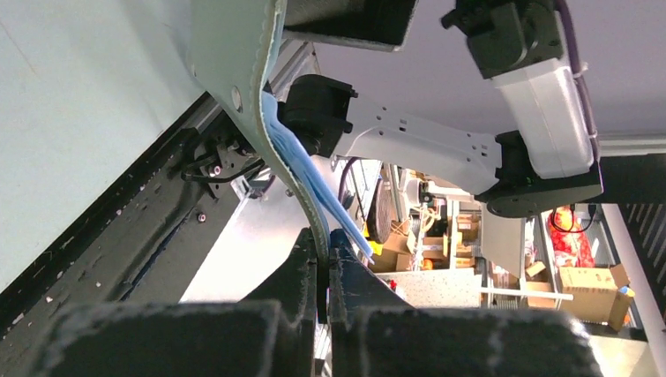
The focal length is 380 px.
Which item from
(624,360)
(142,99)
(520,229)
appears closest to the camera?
(142,99)

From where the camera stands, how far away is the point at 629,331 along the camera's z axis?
374.6cm

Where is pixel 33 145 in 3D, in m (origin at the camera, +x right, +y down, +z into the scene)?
(-0.211, -0.030, 0.263)

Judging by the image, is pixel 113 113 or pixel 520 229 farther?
pixel 520 229

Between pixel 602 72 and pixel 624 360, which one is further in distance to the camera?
pixel 624 360

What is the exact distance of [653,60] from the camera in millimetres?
583

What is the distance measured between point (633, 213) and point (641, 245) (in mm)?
348

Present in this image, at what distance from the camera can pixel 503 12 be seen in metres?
0.249

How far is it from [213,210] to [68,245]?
170 mm

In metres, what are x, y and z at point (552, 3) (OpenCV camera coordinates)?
(0.149, -0.126, 0.256)

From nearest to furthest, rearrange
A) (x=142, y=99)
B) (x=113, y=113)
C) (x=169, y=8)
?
1. (x=113, y=113)
2. (x=142, y=99)
3. (x=169, y=8)

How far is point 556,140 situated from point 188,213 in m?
0.379

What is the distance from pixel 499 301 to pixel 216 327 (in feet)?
14.488

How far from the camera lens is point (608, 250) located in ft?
13.399

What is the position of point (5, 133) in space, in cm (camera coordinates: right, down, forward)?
(-21.7, -3.6, 24.7)

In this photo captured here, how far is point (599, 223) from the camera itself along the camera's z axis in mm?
4246

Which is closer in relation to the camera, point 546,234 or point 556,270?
point 556,270

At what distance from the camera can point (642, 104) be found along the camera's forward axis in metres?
0.636

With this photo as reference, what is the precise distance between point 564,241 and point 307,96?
4571 millimetres

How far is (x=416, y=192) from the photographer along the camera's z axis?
4.822 feet

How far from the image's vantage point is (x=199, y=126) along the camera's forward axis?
424 millimetres

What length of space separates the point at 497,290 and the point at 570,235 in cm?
109.6

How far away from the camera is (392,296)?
0.273 ft
